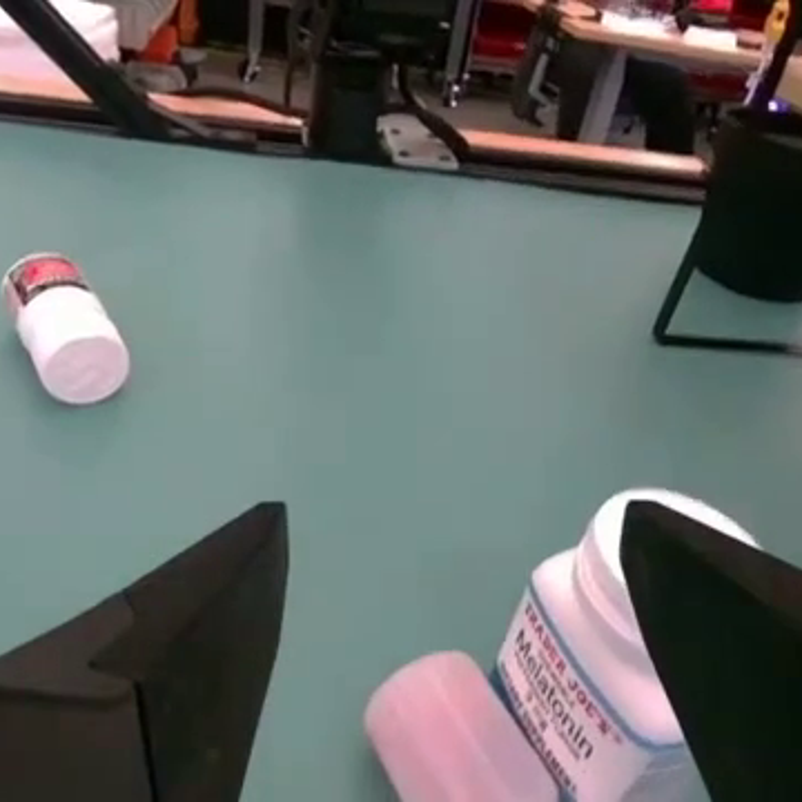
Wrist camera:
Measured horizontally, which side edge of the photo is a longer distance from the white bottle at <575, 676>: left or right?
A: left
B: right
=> A
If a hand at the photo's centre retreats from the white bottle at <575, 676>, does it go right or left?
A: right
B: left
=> B
